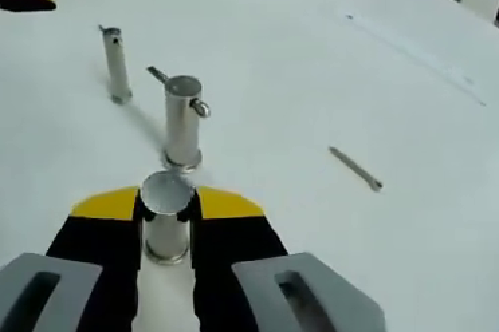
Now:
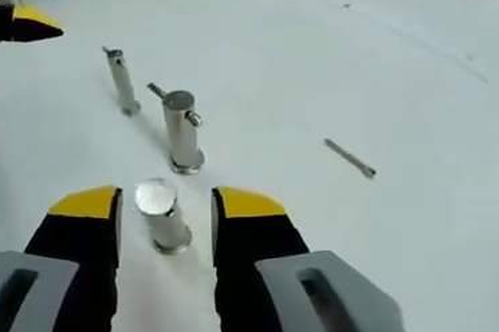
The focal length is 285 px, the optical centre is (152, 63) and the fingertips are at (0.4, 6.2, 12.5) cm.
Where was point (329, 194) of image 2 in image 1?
[333, 205]
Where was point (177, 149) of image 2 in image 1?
[175, 143]
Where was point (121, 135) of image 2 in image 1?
[110, 124]
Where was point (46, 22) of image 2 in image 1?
out of view
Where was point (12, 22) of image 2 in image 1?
out of view
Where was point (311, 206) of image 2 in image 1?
[315, 217]
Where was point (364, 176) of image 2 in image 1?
[370, 188]
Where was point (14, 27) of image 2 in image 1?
out of view
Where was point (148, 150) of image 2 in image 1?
[139, 143]
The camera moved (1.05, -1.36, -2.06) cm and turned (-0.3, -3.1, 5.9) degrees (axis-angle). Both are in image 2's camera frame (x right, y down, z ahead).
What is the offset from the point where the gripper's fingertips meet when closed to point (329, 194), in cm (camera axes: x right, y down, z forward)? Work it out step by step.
Match in image 1: (333, 205)
Lens distortion: too large to triangulate
Estimated depth ≈ 15.3 cm
Right of the camera ≈ 12.2 cm
Down from the camera ≈ 9.1 cm
From the fingertips = (right, down, depth) - fingertips = (12.2, 9.1, 15.3) - (0.4, 6.2, 12.5) = (11.8, 2.9, 2.8) cm
If I closed now, would that point be between the fingertips? no
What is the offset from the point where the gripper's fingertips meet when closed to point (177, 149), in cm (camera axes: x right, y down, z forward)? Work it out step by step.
Match in image 1: (175, 143)
Lens distortion: small
With the camera's turn undone = (175, 143) rotated by (0.3, 3.1, -5.9) degrees = (199, 138)
Shift in x = 199 - 177 = 22 px
Pixels from centre = 199 - 152 = 47 px
Depth = (focal length × move right - pixels from centre × move ahead) / shift = (285 × 1.05 - 47 × (-2.06)) / 22 = (299.25 - (-96.82)) / 22 = 396.07 / 22 = 18.0 cm
Right of the camera ≈ 1.7 cm
Down from the camera ≈ 5.6 cm
From the fingertips = (right, down, depth) - fingertips = (1.7, 5.6, 18.0) - (0.4, 6.2, 12.5) = (1.3, -0.6, 5.5) cm
If I closed now, would that point be between the fingertips? no
